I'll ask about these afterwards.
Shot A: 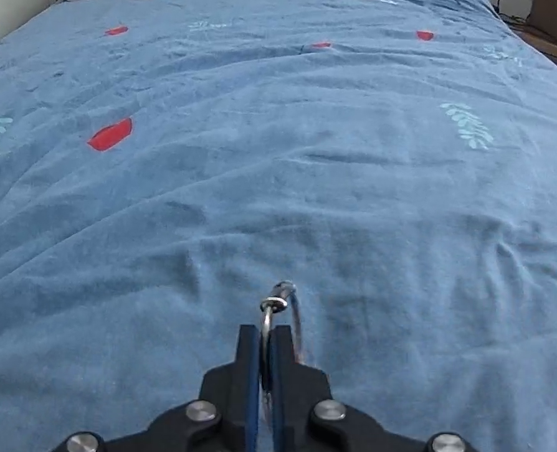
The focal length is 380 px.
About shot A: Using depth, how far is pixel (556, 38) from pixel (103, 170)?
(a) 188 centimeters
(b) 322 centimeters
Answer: a
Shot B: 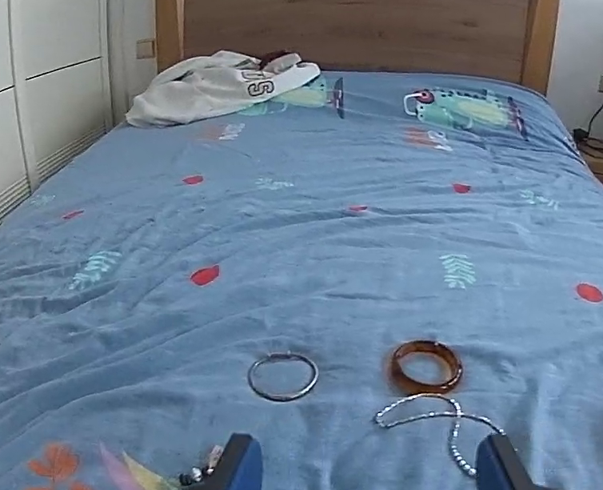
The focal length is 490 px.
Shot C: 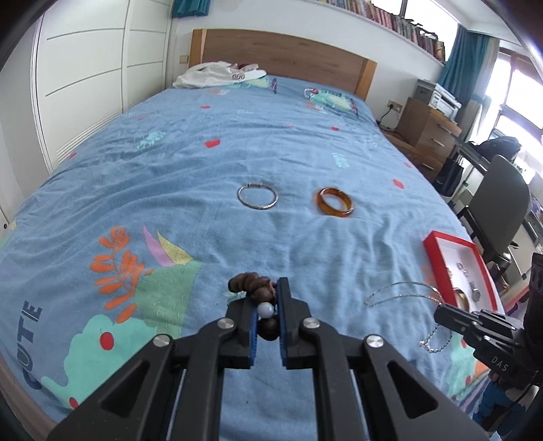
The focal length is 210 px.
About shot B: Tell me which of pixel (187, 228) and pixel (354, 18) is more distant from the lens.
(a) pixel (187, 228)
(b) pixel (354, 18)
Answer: b
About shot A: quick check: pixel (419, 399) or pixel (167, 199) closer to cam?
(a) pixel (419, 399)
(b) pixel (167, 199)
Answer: a
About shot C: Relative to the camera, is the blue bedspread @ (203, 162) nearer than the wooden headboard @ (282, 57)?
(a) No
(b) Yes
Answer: b
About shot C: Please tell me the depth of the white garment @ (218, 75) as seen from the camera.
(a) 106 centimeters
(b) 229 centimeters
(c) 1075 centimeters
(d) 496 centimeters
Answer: a
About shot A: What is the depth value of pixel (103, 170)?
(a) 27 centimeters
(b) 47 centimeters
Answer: a
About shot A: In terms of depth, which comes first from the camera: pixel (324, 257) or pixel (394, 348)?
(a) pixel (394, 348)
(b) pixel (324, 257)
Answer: a
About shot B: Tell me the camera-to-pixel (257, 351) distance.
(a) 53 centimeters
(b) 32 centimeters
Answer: a
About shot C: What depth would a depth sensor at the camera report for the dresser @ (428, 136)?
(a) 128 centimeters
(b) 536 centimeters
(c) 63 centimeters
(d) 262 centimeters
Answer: a
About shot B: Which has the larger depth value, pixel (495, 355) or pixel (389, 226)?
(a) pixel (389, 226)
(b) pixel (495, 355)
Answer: a
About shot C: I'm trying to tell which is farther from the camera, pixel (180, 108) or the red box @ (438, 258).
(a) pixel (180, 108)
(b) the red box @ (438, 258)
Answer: a
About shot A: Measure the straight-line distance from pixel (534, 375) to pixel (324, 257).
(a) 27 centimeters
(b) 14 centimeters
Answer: b
